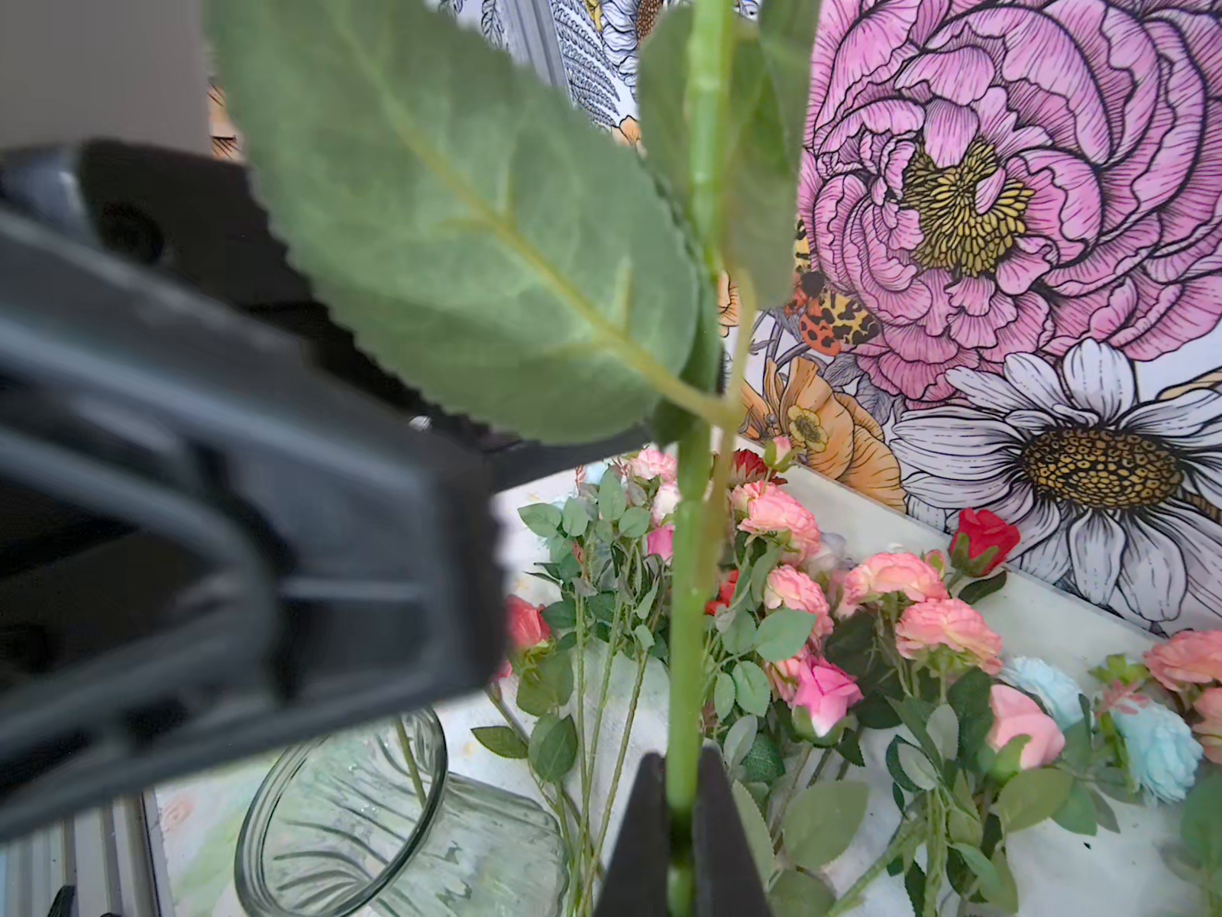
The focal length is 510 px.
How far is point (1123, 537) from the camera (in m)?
0.441
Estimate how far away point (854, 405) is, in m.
0.568
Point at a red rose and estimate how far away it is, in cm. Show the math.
Location: (987, 536)
Opposite edges: (976, 576), (993, 513)
Apparent size = √((993 - 976)² + (576 - 513)²) = 65 px
Physical size ≈ 6.1 cm
Depth = focal length × physical size / apparent size = 510 × 6.1 / 65 = 47.9 cm
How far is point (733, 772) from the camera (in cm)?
39.3
